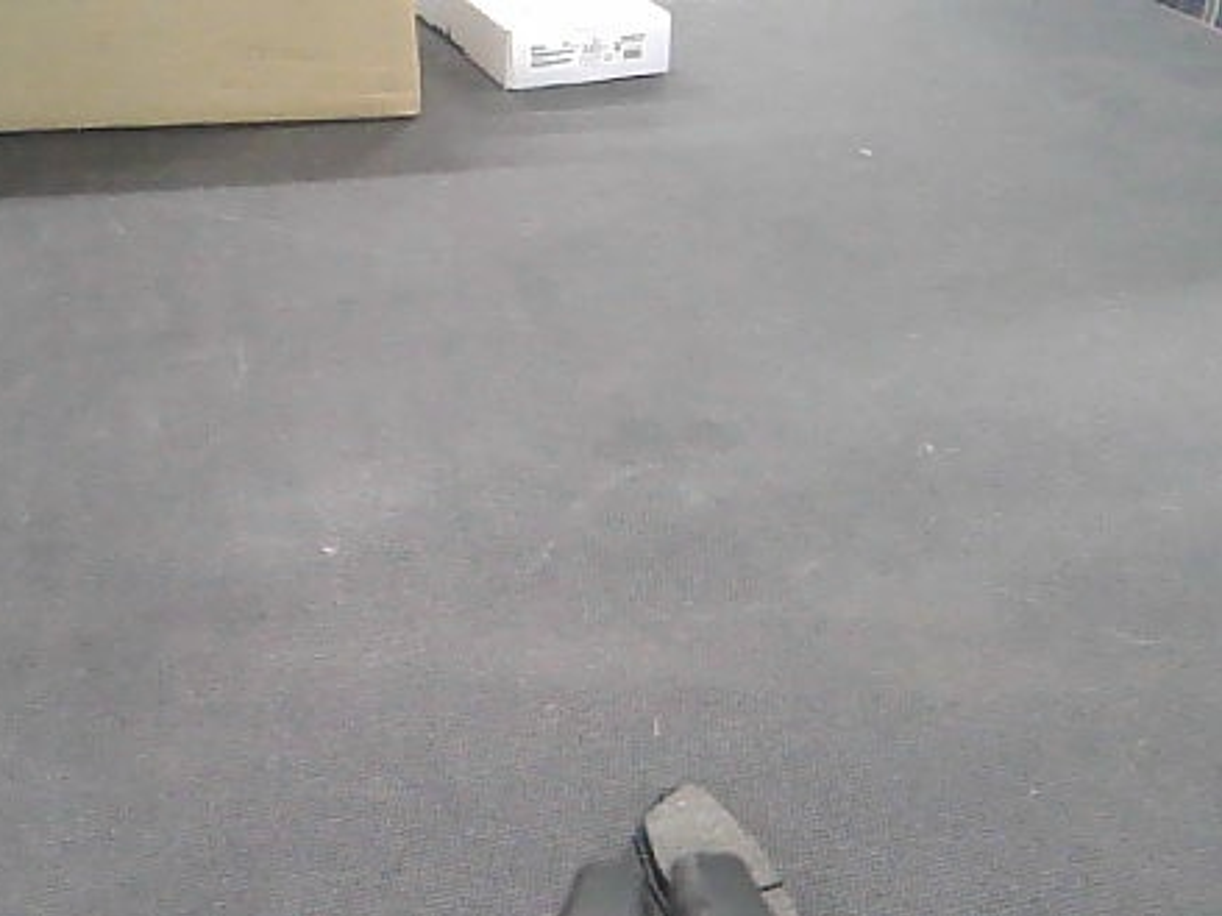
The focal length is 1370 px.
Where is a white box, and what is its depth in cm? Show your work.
Location: (530, 43)
Edge pixels: (457, 44), (669, 44)
Apparent size = 669 − 457 = 212 px
Real size ≈ 17.4 cm
Depth = focal length × real size / apparent size = 1370 × 17.4 / 212 = 112.4 cm
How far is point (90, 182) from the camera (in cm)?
88.6
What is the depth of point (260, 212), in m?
0.855
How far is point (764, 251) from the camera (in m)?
0.827
